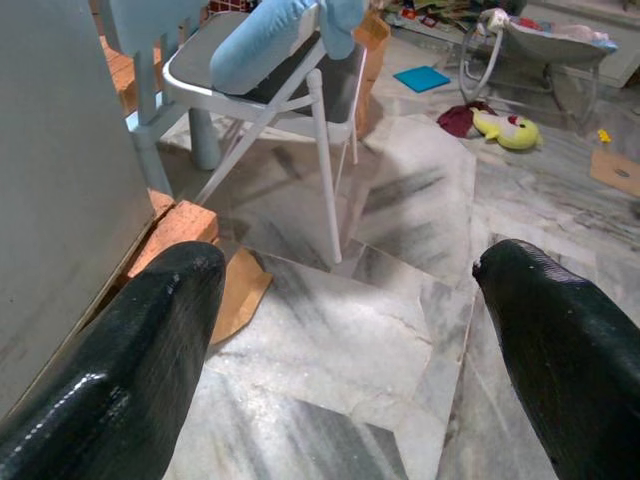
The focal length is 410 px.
Looking at this photo, would you say the surface at column 547, row 195 is nearer to the camera than the surface at column 174, row 281? (Y/N)
N
Looking at this photo, would you say the surface at column 186, row 272 is nearer to the camera than the surface at column 485, row 370? (Y/N)
Y
Looking at this photo, would you say the surface at column 279, row 258 is nearer to the camera than the surface at column 444, row 137? (Y/N)
Y
Estimate how far the surface at column 186, row 272 lies from the surface at column 623, row 228 in the physical scene. Answer in a sentence.
That's roughly 1501 mm.
